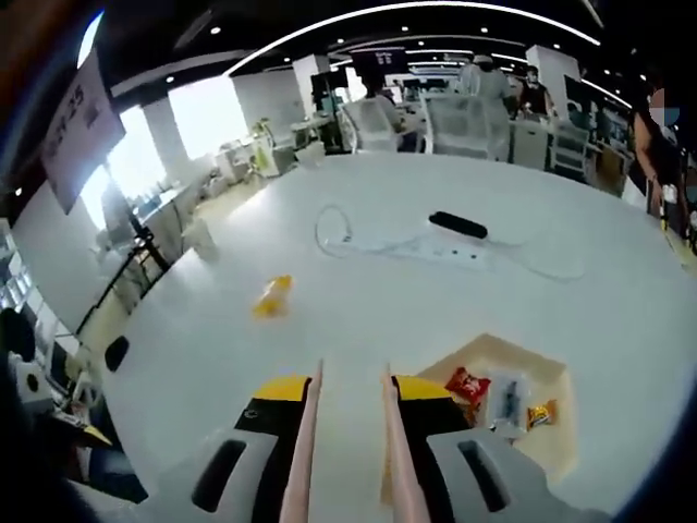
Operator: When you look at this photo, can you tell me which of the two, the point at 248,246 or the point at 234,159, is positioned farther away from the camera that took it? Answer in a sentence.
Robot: The point at 234,159 sits farther back.
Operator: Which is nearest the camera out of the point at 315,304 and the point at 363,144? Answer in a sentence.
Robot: Pretty sure it's the point at 315,304.
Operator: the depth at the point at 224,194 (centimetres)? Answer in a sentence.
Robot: I'd estimate 356 centimeters.
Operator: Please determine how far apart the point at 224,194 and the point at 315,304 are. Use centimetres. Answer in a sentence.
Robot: My estimate is 417 centimeters.
